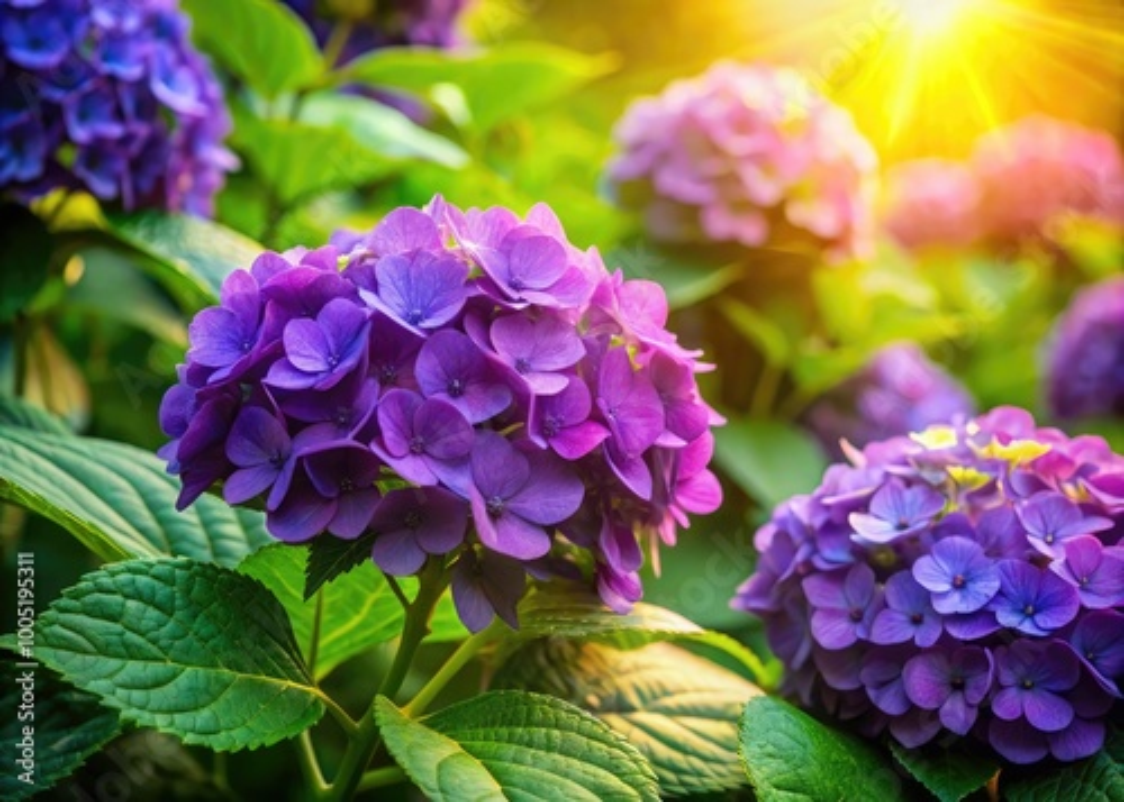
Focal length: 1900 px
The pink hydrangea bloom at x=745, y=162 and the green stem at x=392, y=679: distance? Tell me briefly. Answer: My estimate is 19.5 in.
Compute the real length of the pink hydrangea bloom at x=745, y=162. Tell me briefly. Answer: close to 5.8 in
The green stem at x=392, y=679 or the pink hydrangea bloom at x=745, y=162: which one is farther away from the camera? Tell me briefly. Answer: That's the pink hydrangea bloom.
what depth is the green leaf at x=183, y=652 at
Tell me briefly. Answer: Estimated at 23.8 in.
